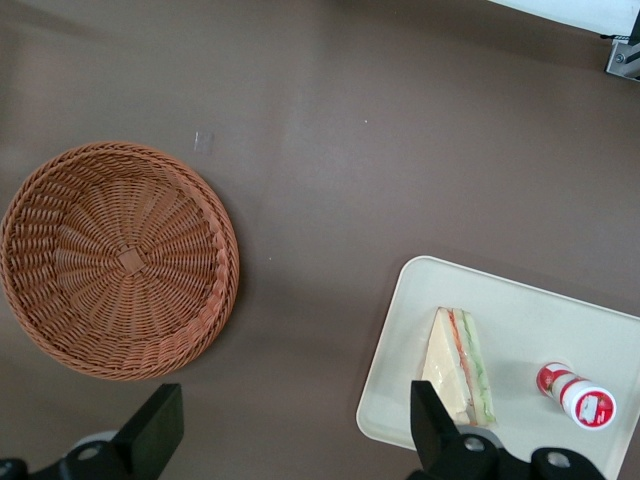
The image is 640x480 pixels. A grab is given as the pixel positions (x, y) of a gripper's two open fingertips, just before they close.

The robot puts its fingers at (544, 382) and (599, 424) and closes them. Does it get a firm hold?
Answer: Yes

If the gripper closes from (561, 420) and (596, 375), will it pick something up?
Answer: Yes

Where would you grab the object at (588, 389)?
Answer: [[559, 420], [595, 373]]

